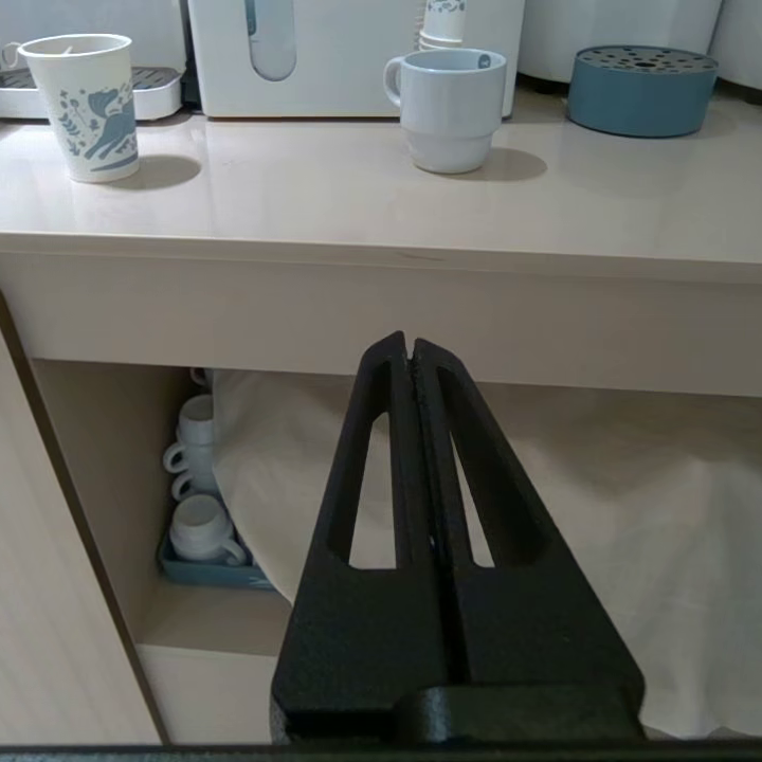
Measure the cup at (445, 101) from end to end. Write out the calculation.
Real size: about 9.5 cm
Opposite edges: (445, 50), (445, 173)
Apparent size = 173 - 50 = 123 px
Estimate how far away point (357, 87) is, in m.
0.612
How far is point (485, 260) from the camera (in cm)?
42.5
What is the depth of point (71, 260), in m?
0.459
